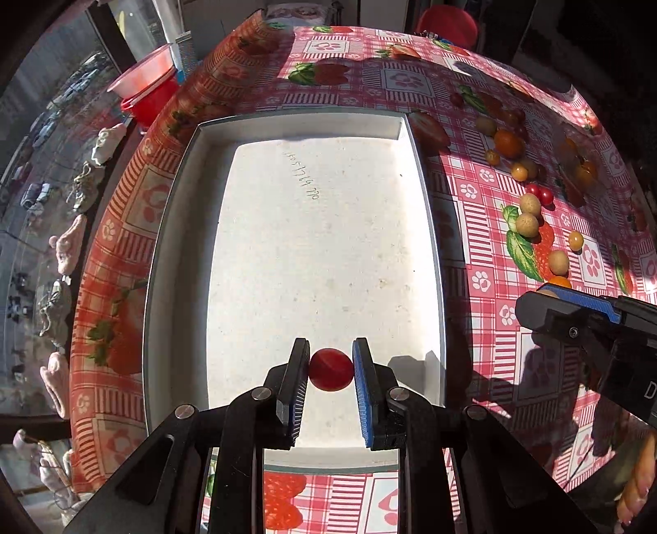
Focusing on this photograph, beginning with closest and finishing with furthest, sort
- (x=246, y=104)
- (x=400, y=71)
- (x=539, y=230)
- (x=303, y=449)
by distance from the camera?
1. (x=303, y=449)
2. (x=539, y=230)
3. (x=246, y=104)
4. (x=400, y=71)

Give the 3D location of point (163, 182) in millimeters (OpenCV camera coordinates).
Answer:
(-173, -100, 205)

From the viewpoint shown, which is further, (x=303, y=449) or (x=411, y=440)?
(x=303, y=449)

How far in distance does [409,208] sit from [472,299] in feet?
0.311

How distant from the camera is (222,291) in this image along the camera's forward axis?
7.42 inches

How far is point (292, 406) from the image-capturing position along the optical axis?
7.4 cm

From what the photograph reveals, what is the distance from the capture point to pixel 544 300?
93 millimetres

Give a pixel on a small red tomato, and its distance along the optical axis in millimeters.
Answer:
[331, 369], 109 millimeters

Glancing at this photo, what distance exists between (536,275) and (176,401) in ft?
1.149

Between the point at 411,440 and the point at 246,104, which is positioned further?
the point at 246,104

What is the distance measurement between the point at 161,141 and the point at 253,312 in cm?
21.2

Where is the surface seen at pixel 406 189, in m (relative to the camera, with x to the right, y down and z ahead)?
(0.068, -0.082, 0.213)

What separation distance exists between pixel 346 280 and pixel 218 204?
0.135 meters

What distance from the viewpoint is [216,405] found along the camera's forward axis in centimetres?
16.6

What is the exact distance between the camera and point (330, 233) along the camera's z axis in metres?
0.201

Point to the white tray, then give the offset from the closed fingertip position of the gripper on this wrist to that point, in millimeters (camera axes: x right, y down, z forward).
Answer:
[427, 230], offset (69, -70, 40)

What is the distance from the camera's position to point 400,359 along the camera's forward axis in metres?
0.176

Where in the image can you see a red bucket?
(144, 88)

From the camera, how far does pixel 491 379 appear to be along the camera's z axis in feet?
0.561

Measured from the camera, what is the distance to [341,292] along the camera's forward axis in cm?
18.8
